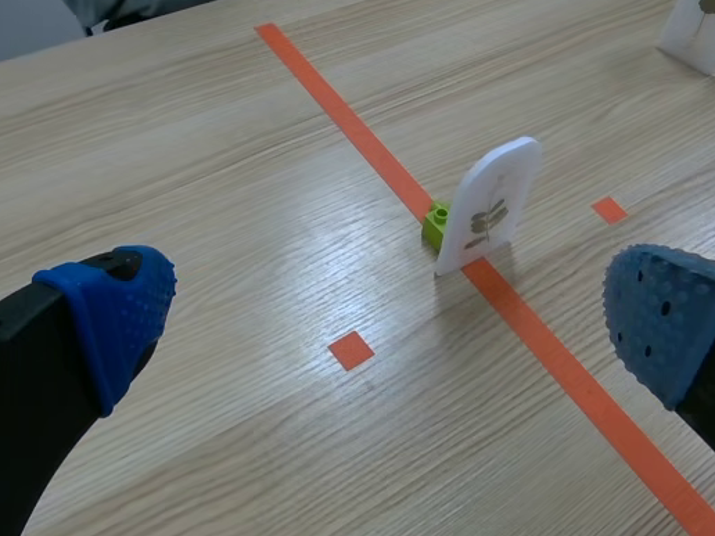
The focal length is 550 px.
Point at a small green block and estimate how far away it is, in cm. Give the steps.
Position in the image: (435, 216)
Opposite edges: (429, 243), (439, 203)
Size in the image = sqrt((439 - 429)**2 + (243 - 203)**2) = 41 px
Real size ~ 2.8 cm
Distance = focal length * real size / size in the image = 550 * 2.8 / 41 = 37.6 cm
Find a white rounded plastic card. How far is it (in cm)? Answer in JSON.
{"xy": [491, 194], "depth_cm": 31.0}
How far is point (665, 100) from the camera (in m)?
0.467
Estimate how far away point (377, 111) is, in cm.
45.1
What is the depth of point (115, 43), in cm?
50.0
